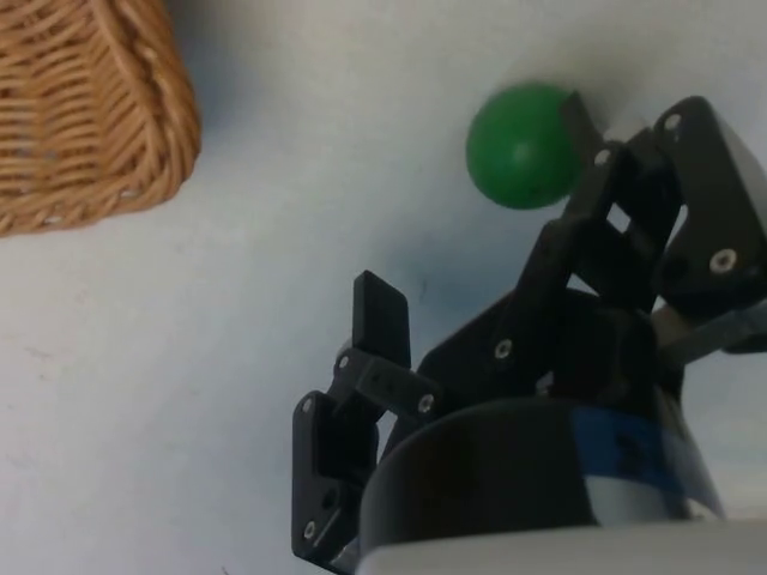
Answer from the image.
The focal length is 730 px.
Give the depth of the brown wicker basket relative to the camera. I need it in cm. About 22.6cm.
